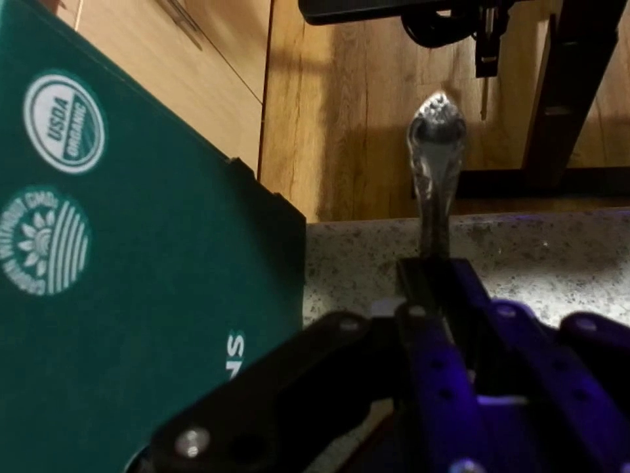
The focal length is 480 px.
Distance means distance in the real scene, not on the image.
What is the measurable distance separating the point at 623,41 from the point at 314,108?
832 millimetres

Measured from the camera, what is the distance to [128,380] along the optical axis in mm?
195

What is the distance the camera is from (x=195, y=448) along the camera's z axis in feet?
0.274

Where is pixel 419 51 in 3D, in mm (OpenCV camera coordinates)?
(297, -528, 1359)

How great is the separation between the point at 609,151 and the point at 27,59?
1278mm

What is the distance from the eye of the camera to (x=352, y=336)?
0.379 feet

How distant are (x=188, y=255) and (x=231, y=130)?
996mm

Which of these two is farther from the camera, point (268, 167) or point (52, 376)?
point (268, 167)

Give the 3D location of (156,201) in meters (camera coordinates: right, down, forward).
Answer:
(-0.070, -0.016, 0.219)

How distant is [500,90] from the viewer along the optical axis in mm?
1254

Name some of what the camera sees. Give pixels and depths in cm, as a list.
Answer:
- silver spoon (436, 154): 16.6 cm

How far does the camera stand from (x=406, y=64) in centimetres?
135.8

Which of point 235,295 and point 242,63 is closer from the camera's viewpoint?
point 235,295

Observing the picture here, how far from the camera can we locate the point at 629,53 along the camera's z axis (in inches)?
46.82

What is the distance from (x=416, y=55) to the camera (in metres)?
1.358

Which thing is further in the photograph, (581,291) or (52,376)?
(581,291)

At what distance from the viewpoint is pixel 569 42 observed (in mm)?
594

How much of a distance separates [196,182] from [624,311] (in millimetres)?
299
